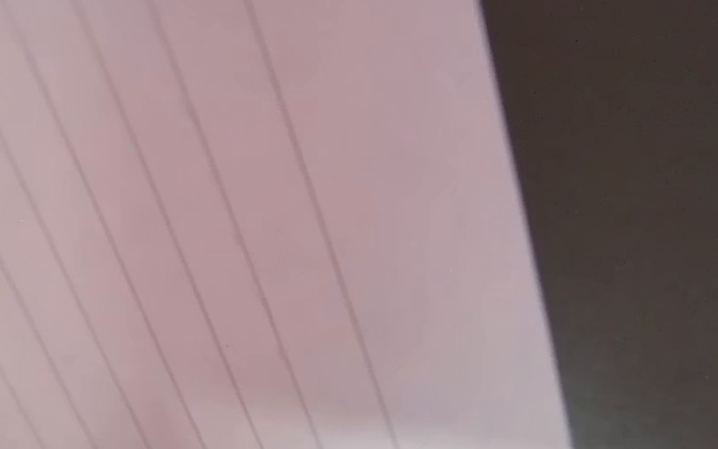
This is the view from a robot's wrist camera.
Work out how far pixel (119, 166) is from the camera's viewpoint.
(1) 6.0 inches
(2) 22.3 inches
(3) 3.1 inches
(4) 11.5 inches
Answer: (3)
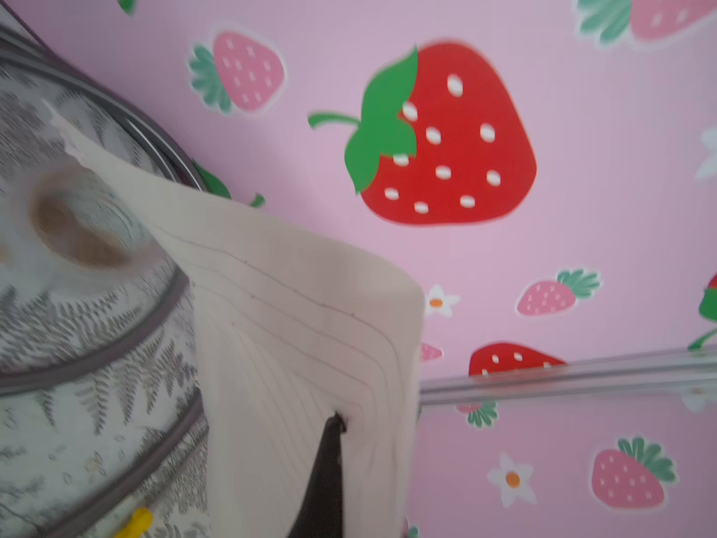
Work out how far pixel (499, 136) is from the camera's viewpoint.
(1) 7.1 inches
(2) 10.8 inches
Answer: (2)
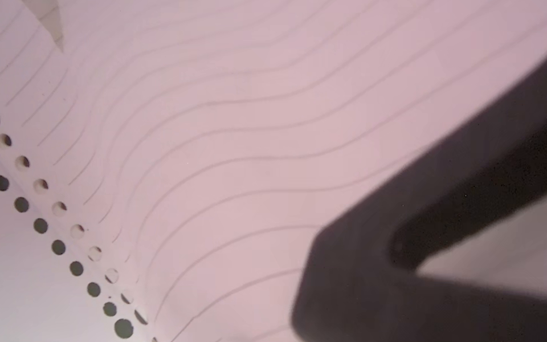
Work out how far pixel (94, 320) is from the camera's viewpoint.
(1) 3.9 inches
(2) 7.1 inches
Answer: (2)
